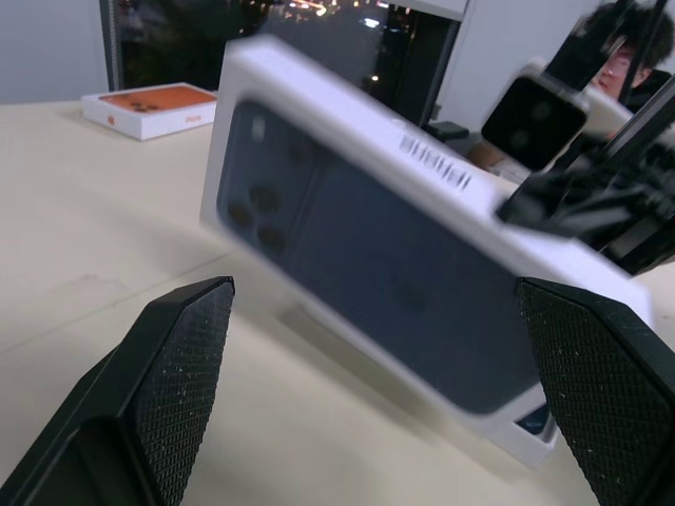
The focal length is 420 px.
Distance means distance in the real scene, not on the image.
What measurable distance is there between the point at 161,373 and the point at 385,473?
0.577 feet

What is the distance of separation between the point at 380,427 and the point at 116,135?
46.9 cm

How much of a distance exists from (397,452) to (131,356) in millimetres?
188

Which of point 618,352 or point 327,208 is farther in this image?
point 327,208

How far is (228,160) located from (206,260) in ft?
0.456

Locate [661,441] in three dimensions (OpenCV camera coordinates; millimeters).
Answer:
(45, 26, 57)

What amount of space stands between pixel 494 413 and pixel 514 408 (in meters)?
0.012

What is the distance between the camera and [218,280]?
0.096m

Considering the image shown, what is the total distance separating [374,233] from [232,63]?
0.096 metres

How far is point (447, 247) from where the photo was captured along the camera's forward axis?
0.528 ft

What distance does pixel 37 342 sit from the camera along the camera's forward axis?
0.755 feet

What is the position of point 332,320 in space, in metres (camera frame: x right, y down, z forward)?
(-0.003, 0.036, 0.222)

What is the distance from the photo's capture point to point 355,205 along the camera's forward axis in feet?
0.582

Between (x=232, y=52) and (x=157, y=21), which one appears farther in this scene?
(x=157, y=21)

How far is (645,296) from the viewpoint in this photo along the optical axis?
14.8 centimetres

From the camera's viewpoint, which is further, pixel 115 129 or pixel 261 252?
pixel 115 129

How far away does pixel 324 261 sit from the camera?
203 mm

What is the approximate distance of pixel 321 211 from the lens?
0.622ft

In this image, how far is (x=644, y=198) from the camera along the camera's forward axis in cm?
15.6

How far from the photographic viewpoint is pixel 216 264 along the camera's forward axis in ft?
1.058

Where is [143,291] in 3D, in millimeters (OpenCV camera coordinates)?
(-133, 26, 281)

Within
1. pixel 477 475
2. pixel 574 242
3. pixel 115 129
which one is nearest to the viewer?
pixel 574 242

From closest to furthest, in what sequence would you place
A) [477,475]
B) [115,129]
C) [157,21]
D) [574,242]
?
[574,242] → [477,475] → [115,129] → [157,21]
